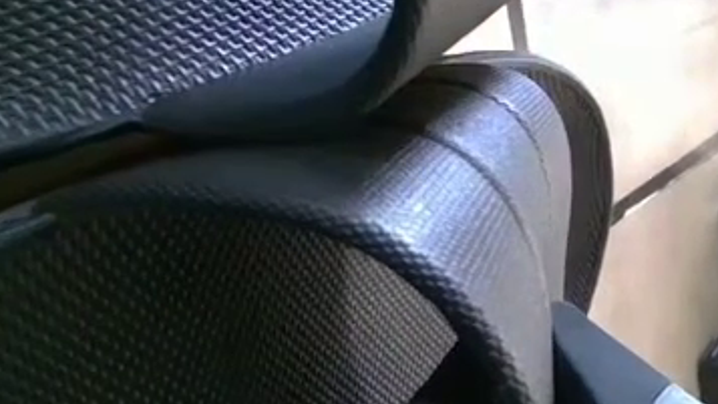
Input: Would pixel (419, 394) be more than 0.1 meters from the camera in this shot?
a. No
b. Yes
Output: a.
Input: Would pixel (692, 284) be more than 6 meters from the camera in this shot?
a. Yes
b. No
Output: b.
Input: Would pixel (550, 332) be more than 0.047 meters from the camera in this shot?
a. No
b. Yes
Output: b.
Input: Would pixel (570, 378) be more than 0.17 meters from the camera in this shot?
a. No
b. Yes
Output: a.
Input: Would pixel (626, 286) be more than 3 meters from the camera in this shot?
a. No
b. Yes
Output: a.
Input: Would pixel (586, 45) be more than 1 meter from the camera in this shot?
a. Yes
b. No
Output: a.
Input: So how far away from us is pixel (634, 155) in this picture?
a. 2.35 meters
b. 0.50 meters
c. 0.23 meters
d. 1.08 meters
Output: a.
